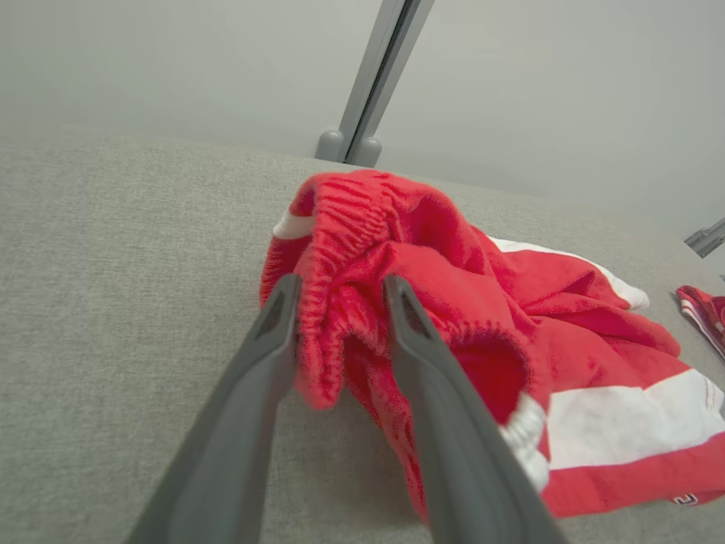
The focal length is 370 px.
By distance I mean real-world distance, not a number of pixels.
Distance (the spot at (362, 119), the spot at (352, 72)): 9 centimeters.
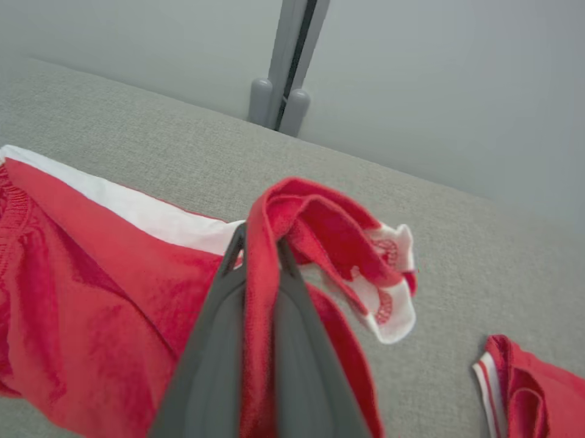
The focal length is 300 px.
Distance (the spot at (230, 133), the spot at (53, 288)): 20 centimeters.
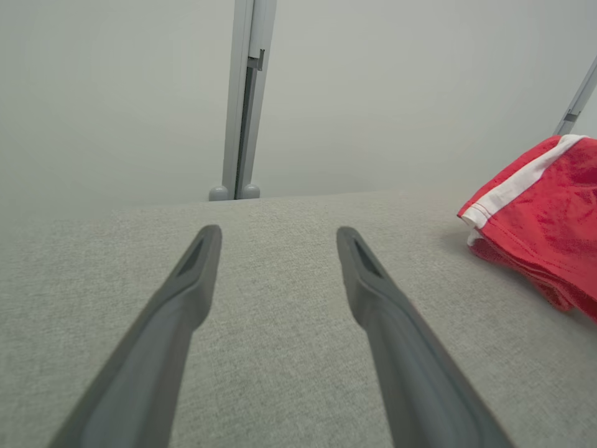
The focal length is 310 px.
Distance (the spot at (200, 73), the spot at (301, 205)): 32 centimeters.
